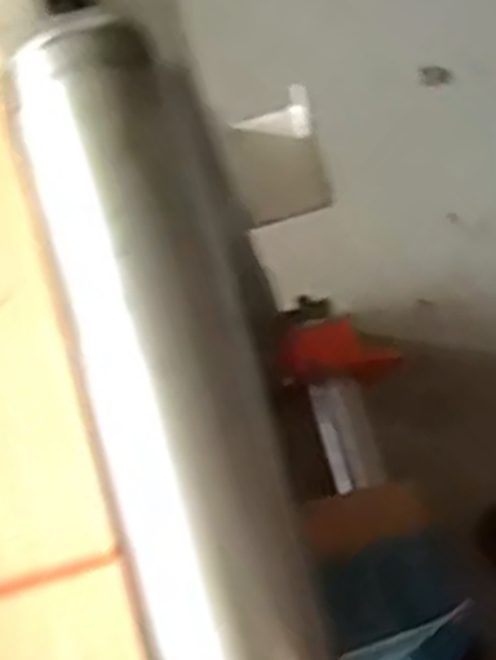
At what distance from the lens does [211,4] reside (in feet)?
4.656

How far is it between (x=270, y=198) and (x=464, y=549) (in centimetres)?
61.1

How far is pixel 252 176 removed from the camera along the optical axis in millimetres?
728

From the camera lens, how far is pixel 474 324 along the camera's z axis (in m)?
1.315

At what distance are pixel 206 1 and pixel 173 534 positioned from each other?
1182 millimetres

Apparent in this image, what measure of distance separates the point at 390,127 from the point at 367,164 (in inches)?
2.42

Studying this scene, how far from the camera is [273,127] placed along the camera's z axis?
0.733 metres

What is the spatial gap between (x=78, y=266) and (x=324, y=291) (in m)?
0.924

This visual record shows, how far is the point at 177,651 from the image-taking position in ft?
1.149

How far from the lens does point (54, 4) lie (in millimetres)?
419

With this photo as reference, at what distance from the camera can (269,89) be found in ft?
4.471

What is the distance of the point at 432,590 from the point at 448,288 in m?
0.669

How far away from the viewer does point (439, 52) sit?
1378 millimetres

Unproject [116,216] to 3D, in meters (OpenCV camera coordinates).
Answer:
(-0.047, -0.041, 0.376)

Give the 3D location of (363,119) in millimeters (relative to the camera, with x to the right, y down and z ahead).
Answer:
(152, -275, 1355)

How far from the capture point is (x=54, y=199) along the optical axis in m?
0.404

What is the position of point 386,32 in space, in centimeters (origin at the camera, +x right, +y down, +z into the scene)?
(18.6, -39.6, 138.6)
